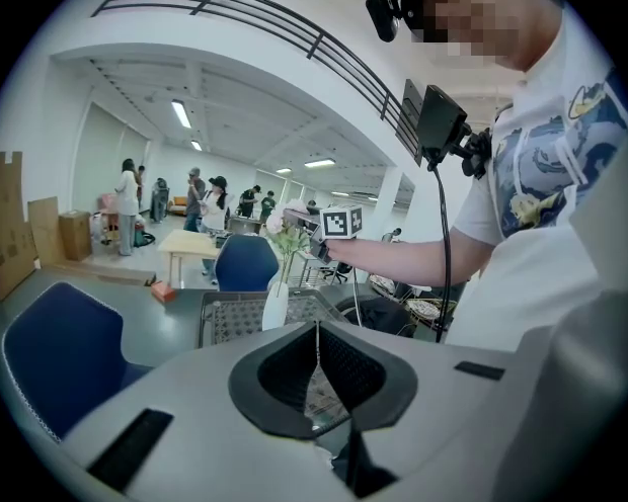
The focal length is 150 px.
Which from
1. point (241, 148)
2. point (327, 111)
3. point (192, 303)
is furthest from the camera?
point (241, 148)

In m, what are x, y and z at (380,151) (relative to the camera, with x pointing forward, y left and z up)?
(2.072, -1.064, 1.598)

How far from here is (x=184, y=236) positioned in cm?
156.6

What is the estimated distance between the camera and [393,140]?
6.821 ft

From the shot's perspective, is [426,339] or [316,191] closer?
[426,339]

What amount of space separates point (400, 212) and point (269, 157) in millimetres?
4823

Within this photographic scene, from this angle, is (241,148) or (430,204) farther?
(241,148)

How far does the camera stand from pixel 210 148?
415.1 cm

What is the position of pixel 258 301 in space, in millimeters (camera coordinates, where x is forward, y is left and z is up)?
(685, 261, -239)

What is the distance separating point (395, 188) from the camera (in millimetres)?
2554

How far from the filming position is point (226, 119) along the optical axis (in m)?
2.39

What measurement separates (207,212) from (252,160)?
14.311 ft

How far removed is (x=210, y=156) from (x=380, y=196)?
237.21 inches

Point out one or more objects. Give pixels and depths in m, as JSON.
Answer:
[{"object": "vase", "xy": [276, 305], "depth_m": 0.454}, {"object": "flowers", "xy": [285, 227], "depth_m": 0.394}]

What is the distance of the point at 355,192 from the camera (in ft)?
16.22

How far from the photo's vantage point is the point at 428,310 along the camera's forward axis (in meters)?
1.34

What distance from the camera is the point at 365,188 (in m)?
4.72

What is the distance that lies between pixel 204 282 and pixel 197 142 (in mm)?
4143
